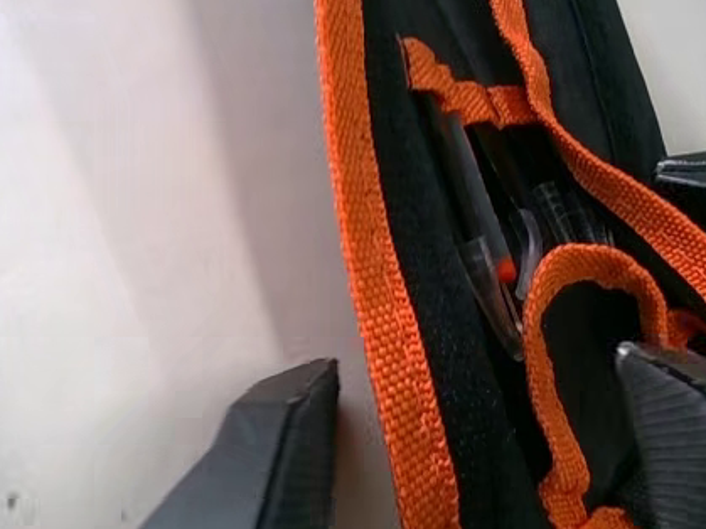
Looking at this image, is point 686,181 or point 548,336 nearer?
point 548,336

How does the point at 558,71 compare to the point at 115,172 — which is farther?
the point at 558,71

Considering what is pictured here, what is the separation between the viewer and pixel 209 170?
116 millimetres

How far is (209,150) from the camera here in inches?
4.61

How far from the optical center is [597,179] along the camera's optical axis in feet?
0.484

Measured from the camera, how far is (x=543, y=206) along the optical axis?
144 millimetres

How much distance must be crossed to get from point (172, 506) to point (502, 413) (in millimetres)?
55

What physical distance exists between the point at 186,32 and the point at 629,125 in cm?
11.2

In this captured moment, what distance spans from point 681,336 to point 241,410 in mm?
119

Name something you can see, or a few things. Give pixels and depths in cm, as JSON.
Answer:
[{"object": "tweezers", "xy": [492, 235], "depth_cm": 12.8}]

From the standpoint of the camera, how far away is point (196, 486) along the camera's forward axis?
68mm

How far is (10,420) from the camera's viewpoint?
8.5cm

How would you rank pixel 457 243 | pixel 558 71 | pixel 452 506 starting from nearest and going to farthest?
pixel 452 506 → pixel 457 243 → pixel 558 71

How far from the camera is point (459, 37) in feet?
0.445

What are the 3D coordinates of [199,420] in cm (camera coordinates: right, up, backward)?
(-2.2, -2.2, -9.6)

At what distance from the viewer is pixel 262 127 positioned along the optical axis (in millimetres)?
125

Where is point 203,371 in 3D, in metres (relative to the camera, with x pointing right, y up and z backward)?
(-0.022, -0.016, -0.100)

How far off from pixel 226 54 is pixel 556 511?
10.2 centimetres
